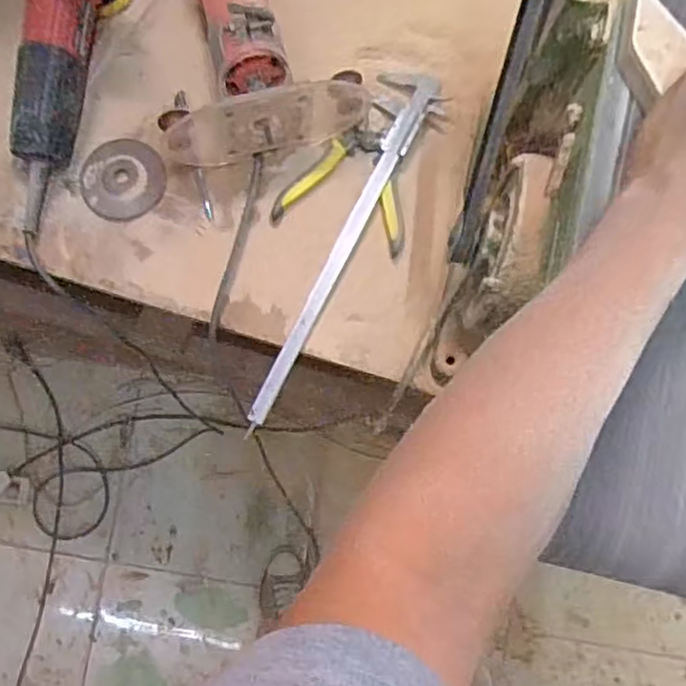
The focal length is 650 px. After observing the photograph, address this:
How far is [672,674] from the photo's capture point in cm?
124.3

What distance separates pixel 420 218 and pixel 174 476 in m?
0.820

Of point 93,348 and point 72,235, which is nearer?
point 72,235

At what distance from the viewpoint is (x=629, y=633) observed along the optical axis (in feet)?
4.113

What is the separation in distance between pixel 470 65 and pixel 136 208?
0.378 meters

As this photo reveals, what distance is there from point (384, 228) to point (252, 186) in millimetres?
139

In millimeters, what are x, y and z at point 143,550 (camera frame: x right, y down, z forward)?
(-405, 420, 1235)

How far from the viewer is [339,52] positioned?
0.723 metres

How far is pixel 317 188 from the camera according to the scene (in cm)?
68.2

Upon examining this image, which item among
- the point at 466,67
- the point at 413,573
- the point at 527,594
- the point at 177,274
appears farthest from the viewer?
the point at 527,594

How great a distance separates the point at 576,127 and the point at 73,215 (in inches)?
18.38

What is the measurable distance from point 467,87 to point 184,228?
32.5cm

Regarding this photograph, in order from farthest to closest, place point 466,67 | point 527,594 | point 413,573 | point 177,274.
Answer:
point 527,594 → point 466,67 → point 177,274 → point 413,573

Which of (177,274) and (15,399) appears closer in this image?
(177,274)

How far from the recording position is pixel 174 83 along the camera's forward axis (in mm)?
723

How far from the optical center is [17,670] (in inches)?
45.66

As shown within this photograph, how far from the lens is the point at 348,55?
2.375 feet

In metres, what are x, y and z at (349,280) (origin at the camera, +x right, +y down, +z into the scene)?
(0.002, -0.059, 0.657)

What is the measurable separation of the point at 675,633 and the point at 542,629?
242mm

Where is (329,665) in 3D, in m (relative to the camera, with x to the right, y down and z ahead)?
(-0.005, 0.106, 0.204)

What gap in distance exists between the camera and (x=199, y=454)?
1268 millimetres

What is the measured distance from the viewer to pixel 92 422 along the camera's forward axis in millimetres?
1270

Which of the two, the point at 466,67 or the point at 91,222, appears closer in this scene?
the point at 91,222
